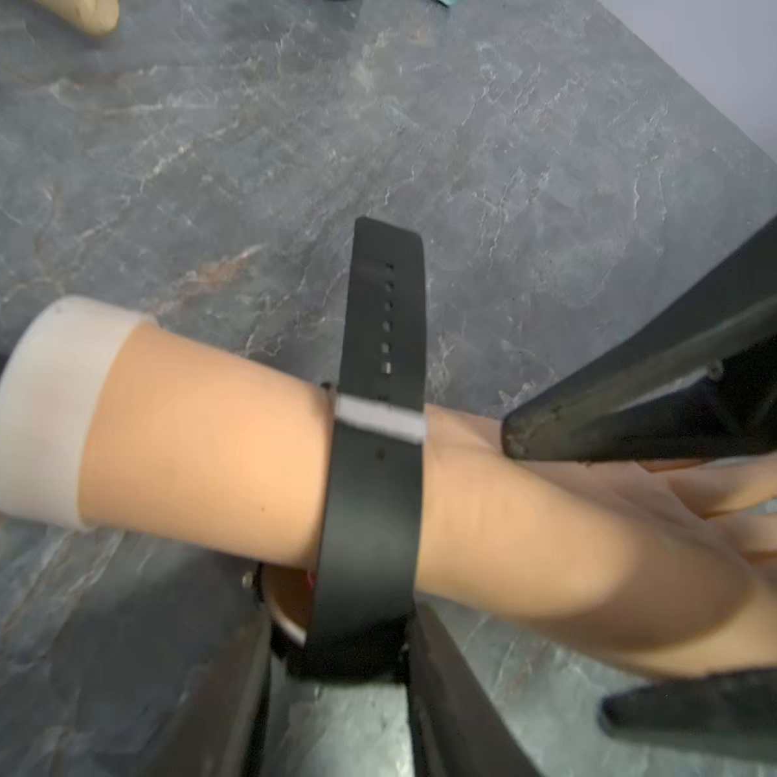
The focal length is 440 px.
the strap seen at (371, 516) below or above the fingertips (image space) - above
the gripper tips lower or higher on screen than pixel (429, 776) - higher
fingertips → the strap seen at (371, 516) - 3 centimeters
